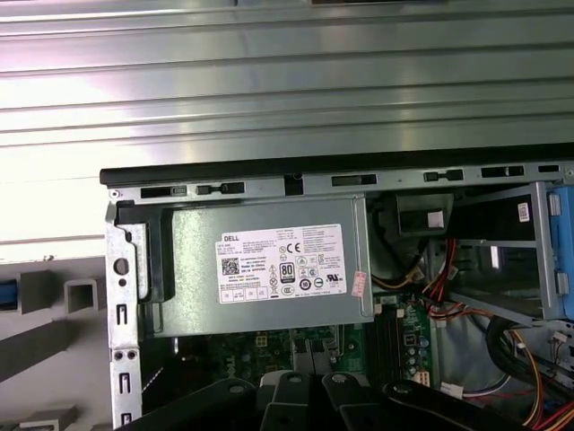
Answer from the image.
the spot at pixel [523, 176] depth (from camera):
215 mm
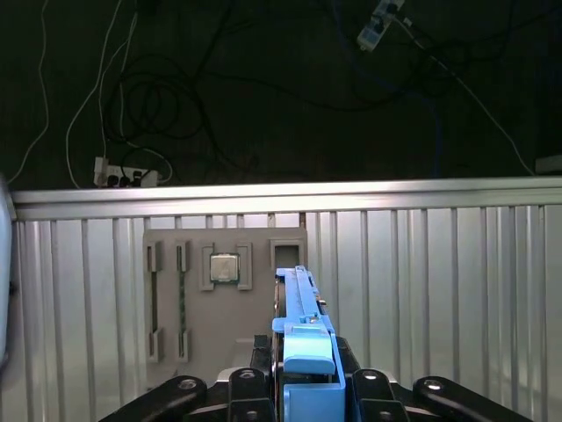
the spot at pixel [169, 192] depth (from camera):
439 mm
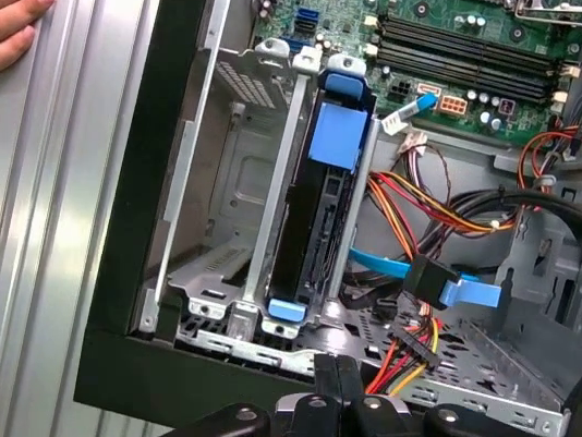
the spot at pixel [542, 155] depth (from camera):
323 mm
